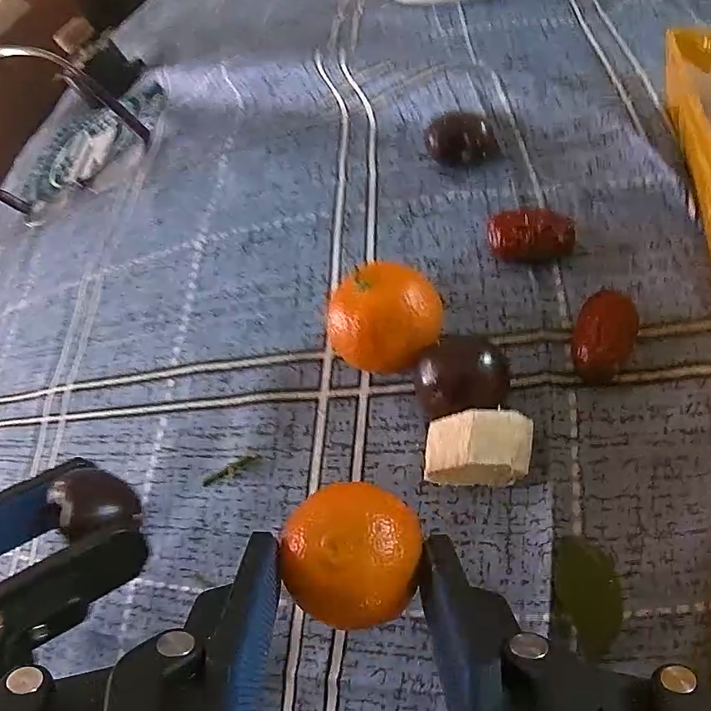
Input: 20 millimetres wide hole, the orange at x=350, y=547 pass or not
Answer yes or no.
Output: No
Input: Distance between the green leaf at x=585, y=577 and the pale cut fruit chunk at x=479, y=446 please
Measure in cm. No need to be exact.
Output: Estimated: 5 centimetres.
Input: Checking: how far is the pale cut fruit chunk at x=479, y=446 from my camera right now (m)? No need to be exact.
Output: Around 0.13 metres.
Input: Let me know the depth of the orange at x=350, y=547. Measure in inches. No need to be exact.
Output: About 4 inches.
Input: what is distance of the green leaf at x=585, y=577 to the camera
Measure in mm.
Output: Approximately 126 millimetres.
